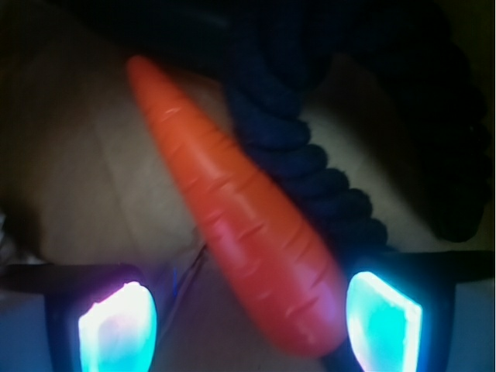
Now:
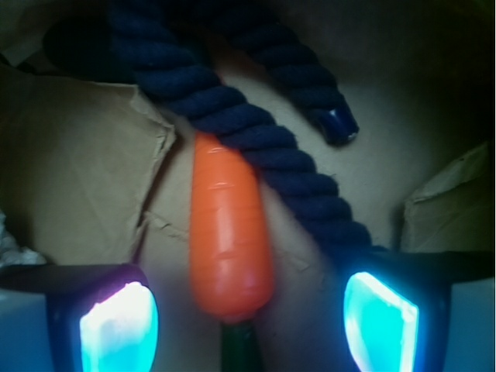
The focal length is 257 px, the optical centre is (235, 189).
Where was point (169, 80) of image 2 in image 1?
moved
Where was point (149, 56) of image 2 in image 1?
moved
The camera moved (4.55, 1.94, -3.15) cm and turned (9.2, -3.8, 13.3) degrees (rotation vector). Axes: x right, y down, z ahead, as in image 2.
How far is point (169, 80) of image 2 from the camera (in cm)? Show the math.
In image 1: it moved, so can't triangulate
Depth by eye ≈ 8.8 cm
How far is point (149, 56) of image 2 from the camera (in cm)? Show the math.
In image 1: it moved, so can't triangulate
Depth by eye ≈ 8.5 cm
